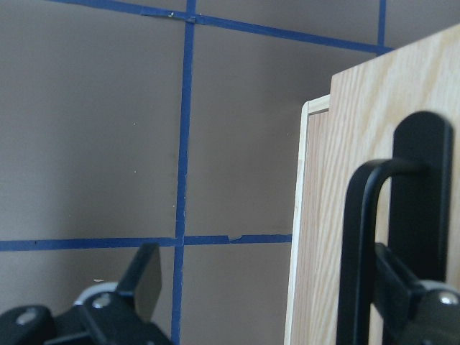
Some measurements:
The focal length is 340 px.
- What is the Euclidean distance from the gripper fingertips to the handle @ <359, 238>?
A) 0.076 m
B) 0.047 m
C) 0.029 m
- B
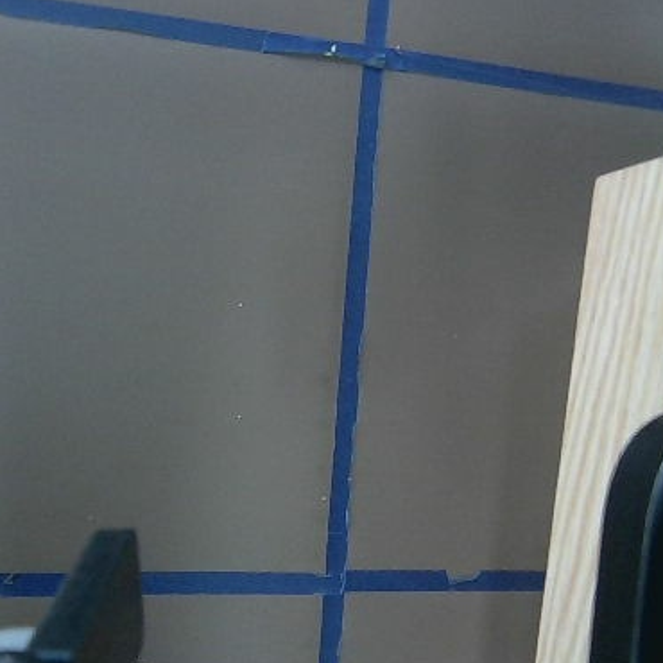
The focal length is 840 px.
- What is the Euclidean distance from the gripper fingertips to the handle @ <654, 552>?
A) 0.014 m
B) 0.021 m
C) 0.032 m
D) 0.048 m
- D
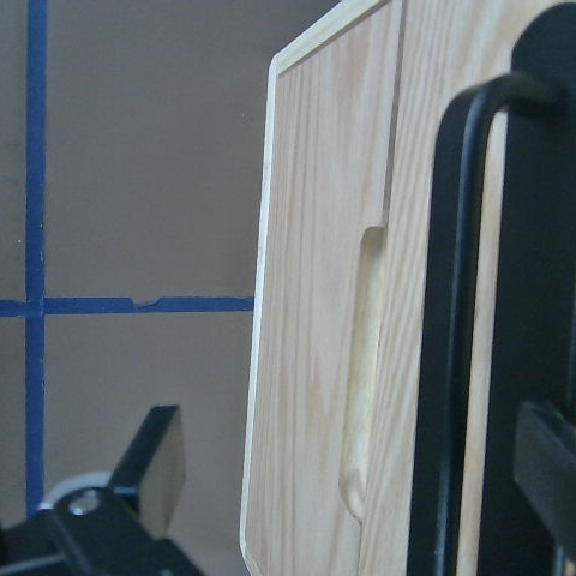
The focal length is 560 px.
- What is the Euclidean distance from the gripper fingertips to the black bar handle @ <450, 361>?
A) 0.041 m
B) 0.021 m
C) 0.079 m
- A
